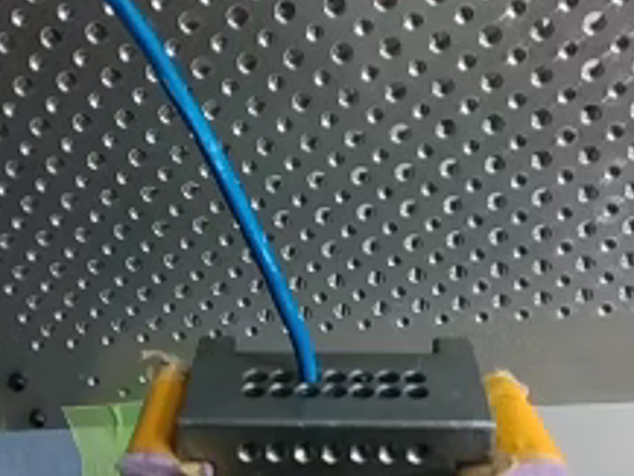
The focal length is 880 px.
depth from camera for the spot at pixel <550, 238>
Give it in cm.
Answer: 39.9 cm
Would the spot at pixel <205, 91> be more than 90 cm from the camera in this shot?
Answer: no
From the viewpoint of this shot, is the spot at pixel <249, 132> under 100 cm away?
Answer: yes
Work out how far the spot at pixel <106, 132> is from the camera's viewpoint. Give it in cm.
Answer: 38.9 cm
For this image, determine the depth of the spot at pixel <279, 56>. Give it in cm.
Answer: 36.0 cm
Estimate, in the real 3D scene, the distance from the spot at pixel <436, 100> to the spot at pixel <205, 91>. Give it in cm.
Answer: 9.6 cm
